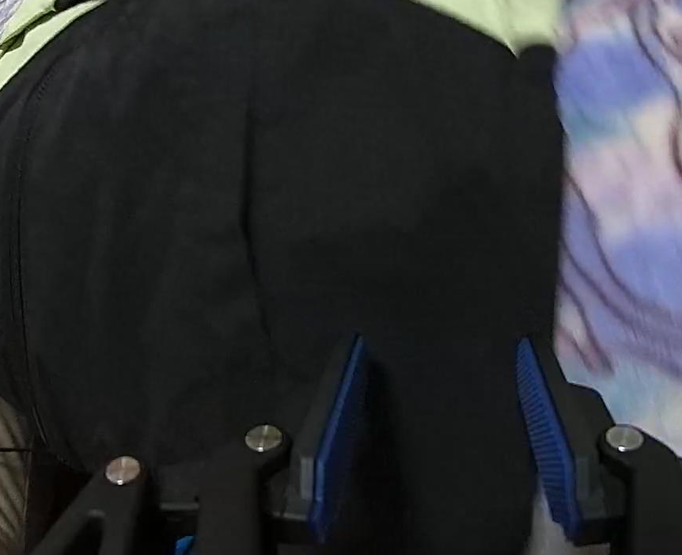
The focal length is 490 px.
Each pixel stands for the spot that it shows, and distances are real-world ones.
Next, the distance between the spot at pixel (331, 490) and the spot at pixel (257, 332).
76 mm
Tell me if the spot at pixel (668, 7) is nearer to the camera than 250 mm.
yes
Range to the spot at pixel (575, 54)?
138 mm
